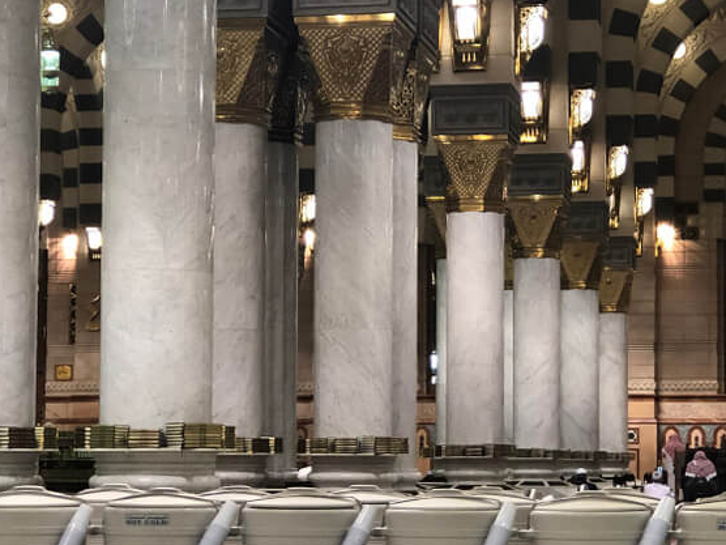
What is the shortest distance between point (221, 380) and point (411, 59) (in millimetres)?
3589

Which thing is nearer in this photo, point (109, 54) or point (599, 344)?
point (109, 54)

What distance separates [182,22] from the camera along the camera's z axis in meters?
10.5

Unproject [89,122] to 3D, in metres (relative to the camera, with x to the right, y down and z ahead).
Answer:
(-5.25, -2.88, 33.05)

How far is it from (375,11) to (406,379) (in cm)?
389

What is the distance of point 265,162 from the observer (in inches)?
611

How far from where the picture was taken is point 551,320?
25282 mm

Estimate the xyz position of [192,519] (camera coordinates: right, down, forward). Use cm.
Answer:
(-60, 87, 600)

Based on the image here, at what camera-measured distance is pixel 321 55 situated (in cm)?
1478

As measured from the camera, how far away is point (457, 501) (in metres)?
5.88

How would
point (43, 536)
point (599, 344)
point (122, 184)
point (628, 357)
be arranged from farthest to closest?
point (628, 357)
point (599, 344)
point (122, 184)
point (43, 536)

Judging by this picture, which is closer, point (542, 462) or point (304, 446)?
point (542, 462)

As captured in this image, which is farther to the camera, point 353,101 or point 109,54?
point 353,101

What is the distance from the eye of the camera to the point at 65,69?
1179 inches

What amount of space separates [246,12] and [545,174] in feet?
33.3

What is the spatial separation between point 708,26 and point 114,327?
3112 centimetres

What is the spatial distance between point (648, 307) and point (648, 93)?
6.09 meters

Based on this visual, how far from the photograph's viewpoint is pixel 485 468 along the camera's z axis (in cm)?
1968

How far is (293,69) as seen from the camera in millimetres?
16150

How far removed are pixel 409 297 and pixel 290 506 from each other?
410 inches

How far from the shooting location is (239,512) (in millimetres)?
6163

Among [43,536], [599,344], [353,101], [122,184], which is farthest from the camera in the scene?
[599,344]

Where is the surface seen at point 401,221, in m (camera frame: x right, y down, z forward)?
(0.37, -0.48, 16.15)
